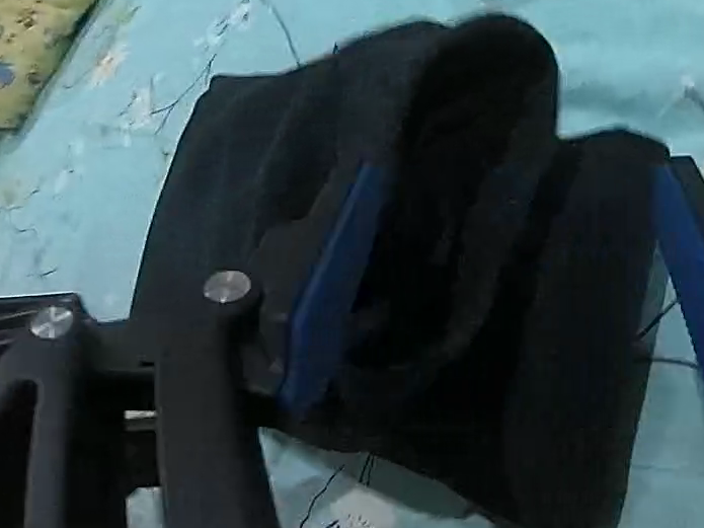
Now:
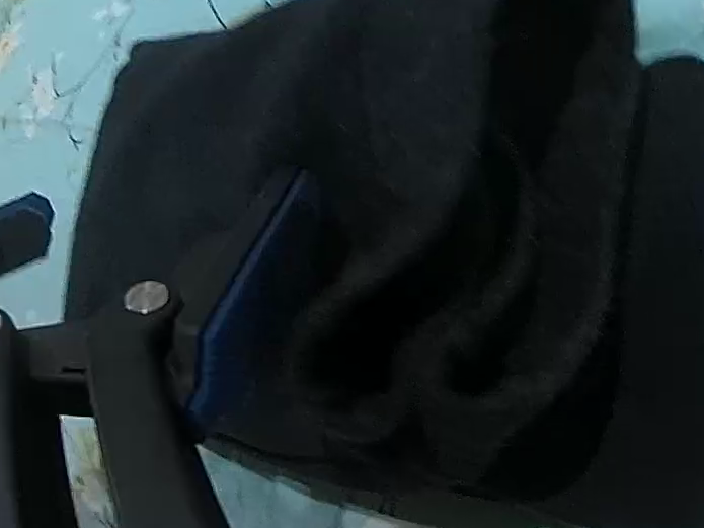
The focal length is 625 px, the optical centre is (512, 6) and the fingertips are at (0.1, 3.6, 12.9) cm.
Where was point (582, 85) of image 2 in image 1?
[509, 152]
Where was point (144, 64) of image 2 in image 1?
[214, 96]
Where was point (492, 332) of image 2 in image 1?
[389, 330]
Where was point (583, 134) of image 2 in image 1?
[494, 192]
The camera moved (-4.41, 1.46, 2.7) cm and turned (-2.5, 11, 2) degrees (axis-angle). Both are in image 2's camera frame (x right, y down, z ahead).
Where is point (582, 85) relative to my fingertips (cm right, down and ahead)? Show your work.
Match in image 1: (509, 152)
Lens distortion: small
Corrected for the turn = (509, 152) rotated by (2.5, -11, -2) degrees = (393, 128)
Disparity in x = 393 − 582 = -189 px
Pixels from centre = 393 − 512 = -119 px
Depth = (focal length × move right − pixels from centre × move ahead) / disparity = (625 × (-4.41) − (-119) × 2.7) / (-189) = (-2756.25 − (-321.3)) / (-189) = -2434.95 / (-189) = 12.9 cm
Right of the camera = (x − centre x) × depth / focal length = (582 − 512) × 12.9 / 625 = 1.4 cm
Down from the camera = (y − centre y) × depth / focal length = (85 − 6) × 12.9 / 625 = 1.6 cm
From the fingertips = (right, down, depth) − fingertips = (1.4, 1.6, 12.9) − (0.1, 3.6, 12.9) = (1.3, -2.0, 0.0) cm
Would closing now pinch that exact spot? no
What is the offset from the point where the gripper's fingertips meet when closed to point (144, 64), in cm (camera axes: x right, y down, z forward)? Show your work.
Match in image 1: (214, 96)
Lens distortion: too large to triangulate
Depth by eye ≈ 22.7 cm
Right of the camera ≈ -15.4 cm
Down from the camera ≈ 2.4 cm
From the fingertips = (right, down, depth) − fingertips = (-15.4, 2.4, 22.7) − (0.1, 3.6, 12.9) = (-15.5, -1.2, 9.8) cm
Would closing now pinch that exact spot? no
